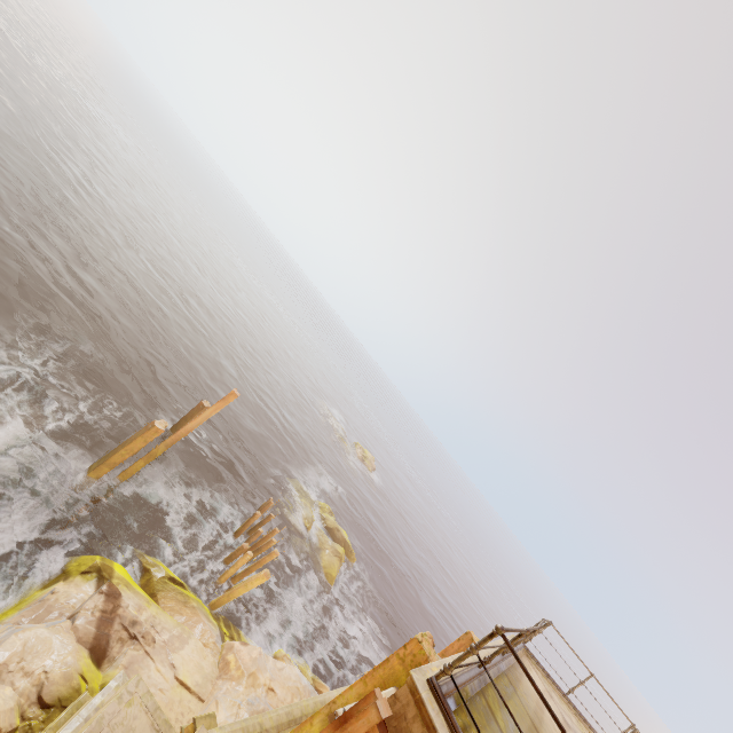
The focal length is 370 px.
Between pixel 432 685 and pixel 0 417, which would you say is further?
pixel 0 417

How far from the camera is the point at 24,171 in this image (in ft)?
81.7

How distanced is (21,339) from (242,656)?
14637 millimetres

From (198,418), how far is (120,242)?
2631cm

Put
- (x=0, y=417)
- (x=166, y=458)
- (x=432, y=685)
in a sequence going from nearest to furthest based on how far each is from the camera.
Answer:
(x=432, y=685) < (x=0, y=417) < (x=166, y=458)

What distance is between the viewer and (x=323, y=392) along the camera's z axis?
206ft

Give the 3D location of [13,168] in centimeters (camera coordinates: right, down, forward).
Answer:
(-2291, -1281, 2377)

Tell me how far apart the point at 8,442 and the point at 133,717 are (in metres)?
9.06

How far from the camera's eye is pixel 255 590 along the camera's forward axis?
53.8 feet

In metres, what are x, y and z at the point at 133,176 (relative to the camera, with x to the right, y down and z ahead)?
(-32.69, -26.59, 51.41)

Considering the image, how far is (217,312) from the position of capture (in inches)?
1617

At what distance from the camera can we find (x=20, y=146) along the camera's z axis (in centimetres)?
2698

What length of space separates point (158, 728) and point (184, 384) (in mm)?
19868

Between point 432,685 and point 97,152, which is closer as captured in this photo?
point 432,685

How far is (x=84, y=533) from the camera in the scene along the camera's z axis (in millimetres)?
11633

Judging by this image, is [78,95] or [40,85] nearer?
[40,85]

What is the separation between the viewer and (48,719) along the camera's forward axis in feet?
21.1

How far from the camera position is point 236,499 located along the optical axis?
19.8m

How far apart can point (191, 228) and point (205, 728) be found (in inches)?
2691

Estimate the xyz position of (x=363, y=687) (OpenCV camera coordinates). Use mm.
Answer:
(-42, 4705, 5367)

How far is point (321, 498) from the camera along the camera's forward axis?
98.3 feet

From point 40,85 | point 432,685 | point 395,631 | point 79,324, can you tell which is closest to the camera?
point 432,685

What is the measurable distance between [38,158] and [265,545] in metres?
34.1
